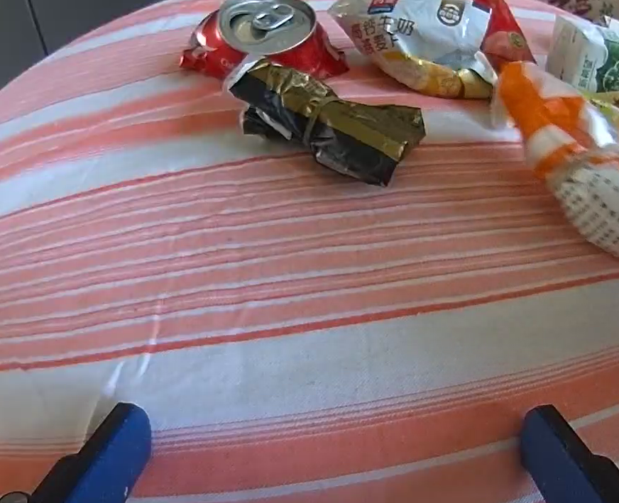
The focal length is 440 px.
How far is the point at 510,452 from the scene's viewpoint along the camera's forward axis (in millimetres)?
94

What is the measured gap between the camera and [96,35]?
0.951ft

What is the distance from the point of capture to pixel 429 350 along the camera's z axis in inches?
4.51

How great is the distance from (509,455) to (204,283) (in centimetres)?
10.1

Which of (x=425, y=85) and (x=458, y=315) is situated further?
(x=425, y=85)

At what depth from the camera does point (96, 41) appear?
281mm

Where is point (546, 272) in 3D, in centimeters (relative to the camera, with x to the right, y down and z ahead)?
(7.9, 0.6, 13.0)

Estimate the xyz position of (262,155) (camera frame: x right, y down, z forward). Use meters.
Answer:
(-0.019, -0.039, 0.171)

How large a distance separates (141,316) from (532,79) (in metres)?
0.165

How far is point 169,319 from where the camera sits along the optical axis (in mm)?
124

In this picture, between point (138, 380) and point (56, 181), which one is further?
point (56, 181)

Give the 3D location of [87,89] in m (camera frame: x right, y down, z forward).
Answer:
(-0.134, -0.099, 0.226)

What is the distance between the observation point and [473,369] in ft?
0.362

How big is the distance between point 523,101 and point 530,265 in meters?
0.065

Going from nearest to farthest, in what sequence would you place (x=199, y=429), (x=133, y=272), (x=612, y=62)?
(x=199, y=429) → (x=133, y=272) → (x=612, y=62)

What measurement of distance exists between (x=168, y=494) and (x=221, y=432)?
0.071ft

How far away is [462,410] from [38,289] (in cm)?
14.3

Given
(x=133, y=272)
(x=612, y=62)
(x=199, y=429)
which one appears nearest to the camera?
(x=199, y=429)

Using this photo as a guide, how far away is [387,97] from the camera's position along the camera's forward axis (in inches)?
7.65

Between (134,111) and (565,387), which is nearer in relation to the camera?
(565,387)

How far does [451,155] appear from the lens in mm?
170

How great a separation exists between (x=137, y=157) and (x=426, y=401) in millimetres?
150

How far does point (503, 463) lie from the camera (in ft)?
0.304
